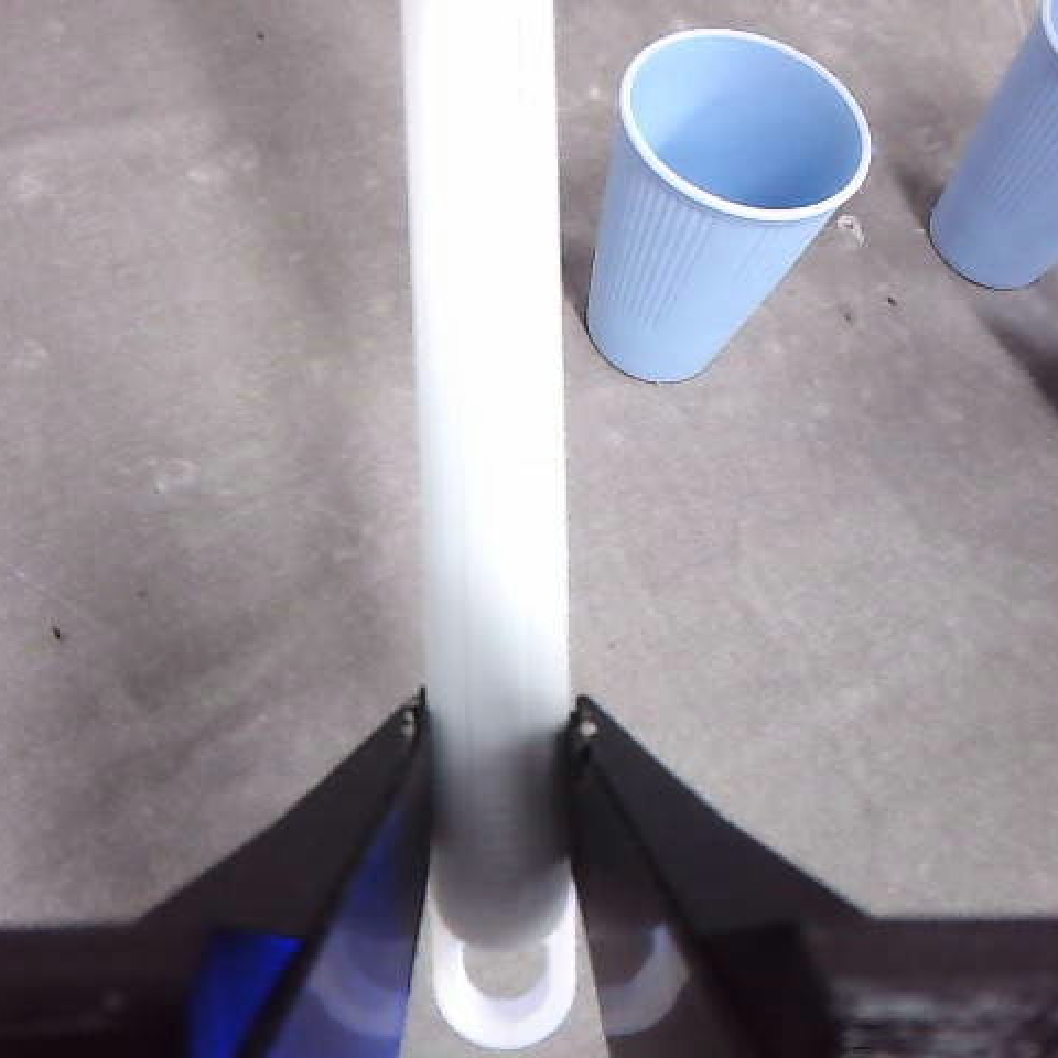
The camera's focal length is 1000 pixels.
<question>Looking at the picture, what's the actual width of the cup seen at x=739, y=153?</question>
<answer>Approximately 2.9 in.</answer>
